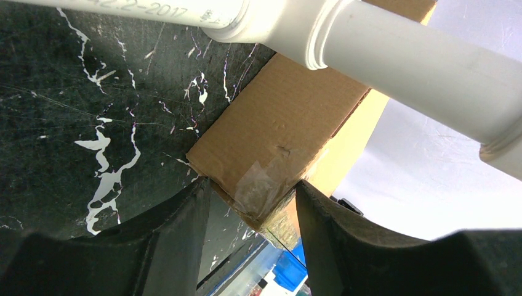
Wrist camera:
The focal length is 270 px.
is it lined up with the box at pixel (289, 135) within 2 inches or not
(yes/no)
yes
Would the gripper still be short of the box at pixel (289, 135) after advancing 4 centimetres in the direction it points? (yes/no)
no
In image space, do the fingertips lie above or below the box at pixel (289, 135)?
below
